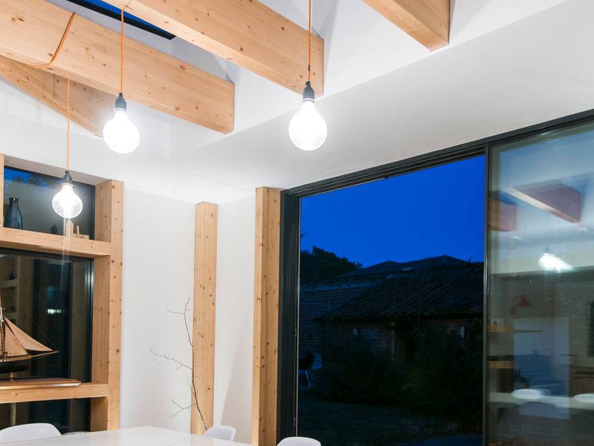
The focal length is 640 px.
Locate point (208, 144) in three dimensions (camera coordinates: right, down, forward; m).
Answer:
(-0.57, -0.51, 4.33)

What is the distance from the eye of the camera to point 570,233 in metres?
3.42

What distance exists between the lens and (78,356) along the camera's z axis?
523 centimetres

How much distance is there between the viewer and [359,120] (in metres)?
3.75

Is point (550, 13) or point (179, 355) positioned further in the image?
point (179, 355)

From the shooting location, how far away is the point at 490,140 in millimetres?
3916

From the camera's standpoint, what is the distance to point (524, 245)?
3641 mm

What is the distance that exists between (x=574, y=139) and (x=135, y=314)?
3.68 m

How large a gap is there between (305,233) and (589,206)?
2.52m

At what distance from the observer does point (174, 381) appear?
5603 mm

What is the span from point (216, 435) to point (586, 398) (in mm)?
2056

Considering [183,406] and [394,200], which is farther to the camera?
[183,406]

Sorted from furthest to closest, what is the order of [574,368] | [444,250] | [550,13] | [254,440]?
[254,440], [444,250], [574,368], [550,13]

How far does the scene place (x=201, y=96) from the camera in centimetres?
401

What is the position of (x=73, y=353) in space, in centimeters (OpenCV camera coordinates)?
(-174, 103, 520)

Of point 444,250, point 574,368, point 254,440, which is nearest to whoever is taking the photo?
point 574,368

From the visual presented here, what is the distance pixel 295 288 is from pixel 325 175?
3.23 ft

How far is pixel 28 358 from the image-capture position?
193 inches

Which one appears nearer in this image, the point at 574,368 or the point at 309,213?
the point at 574,368

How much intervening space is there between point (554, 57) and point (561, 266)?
3.91 ft

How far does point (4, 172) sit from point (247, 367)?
7.79 ft

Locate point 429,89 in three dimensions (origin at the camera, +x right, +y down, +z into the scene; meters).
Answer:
(0.68, -0.67, 3.25)

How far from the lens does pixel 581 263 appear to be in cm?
335
